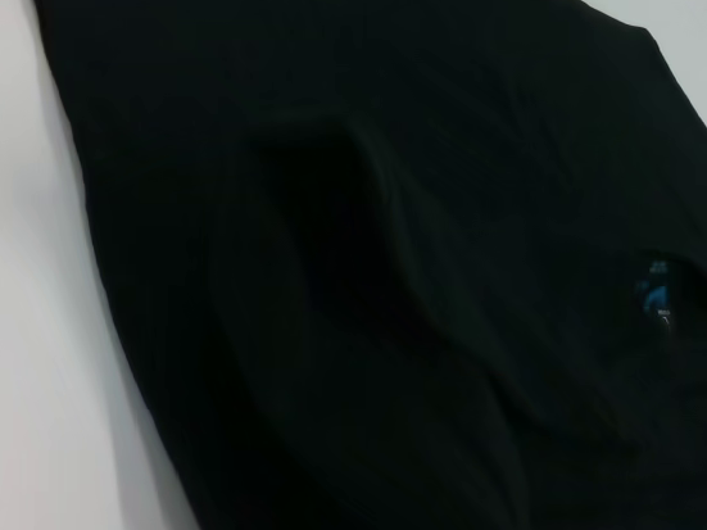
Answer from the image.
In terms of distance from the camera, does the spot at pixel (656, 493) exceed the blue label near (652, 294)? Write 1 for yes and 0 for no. 0
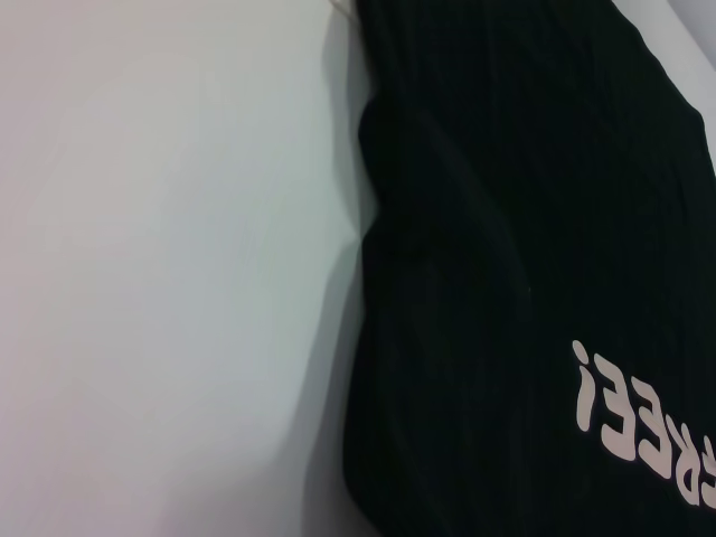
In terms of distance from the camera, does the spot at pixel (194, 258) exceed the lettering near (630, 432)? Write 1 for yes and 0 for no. 0
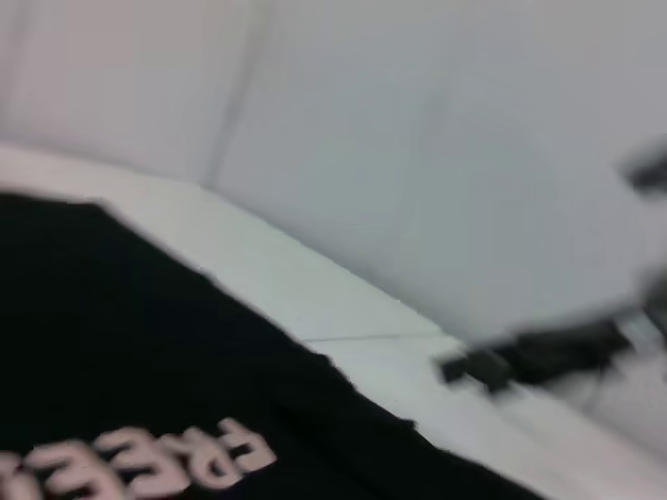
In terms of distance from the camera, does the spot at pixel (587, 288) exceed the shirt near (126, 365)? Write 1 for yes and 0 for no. 1
